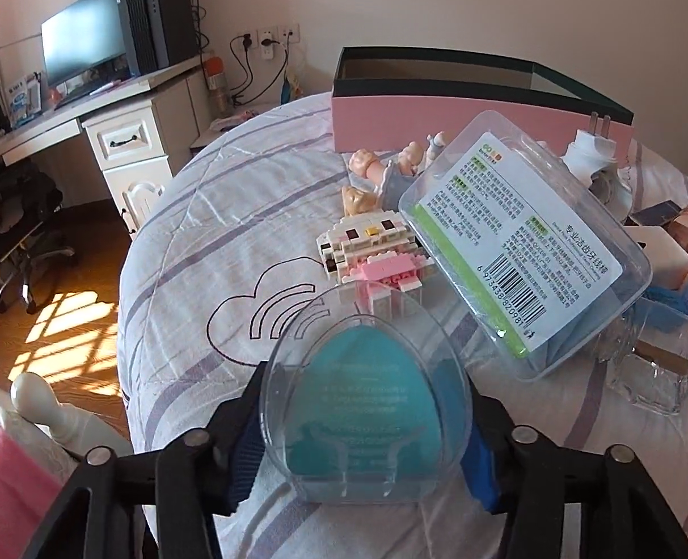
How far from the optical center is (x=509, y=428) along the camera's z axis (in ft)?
0.258

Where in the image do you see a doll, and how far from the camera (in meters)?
(382, 172), 0.166 meters

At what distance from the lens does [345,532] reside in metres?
0.082

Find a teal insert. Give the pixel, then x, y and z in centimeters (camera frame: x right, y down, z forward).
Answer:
(367, 405), at (0.6, 3.3, 8.8)

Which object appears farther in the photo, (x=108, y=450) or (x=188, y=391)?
(x=188, y=391)

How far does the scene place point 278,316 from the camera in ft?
0.463

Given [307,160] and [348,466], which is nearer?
[348,466]

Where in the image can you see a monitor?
(81,47)

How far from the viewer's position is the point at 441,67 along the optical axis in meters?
0.403

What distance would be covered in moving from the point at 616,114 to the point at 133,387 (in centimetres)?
40.4

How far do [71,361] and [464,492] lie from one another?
138.8cm

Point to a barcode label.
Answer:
(526, 240)

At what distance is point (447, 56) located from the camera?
0.392m

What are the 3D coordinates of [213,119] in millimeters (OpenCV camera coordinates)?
(-534, -646, 1244)

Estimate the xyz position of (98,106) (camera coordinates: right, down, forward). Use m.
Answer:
(-0.785, -0.544, 0.806)

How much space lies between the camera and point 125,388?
0.136m

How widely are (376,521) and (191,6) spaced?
161.7 cm

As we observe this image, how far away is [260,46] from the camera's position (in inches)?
45.53

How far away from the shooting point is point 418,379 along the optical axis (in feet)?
0.300

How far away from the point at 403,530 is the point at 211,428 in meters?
0.062

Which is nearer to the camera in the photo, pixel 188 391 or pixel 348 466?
pixel 348 466
